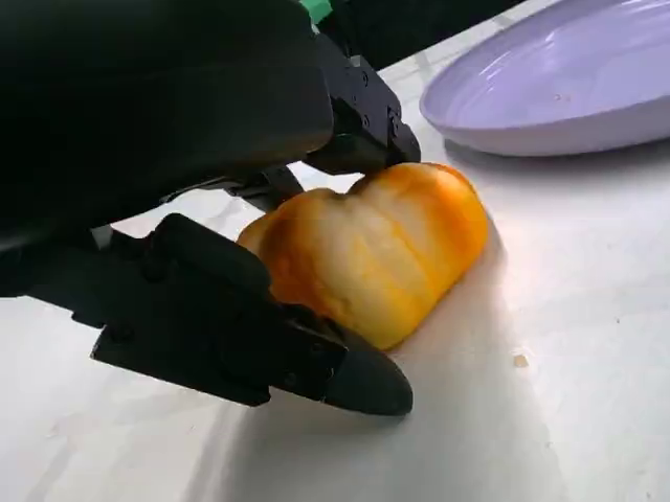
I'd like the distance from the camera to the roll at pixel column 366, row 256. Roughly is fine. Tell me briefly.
Somewhere near 121 mm.

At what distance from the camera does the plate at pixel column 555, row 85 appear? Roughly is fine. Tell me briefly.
Estimated at 234 mm.

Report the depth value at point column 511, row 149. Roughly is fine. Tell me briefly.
Depth: 173 mm.

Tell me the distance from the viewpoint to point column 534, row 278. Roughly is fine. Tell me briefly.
Roughly 133 mm from the viewpoint.

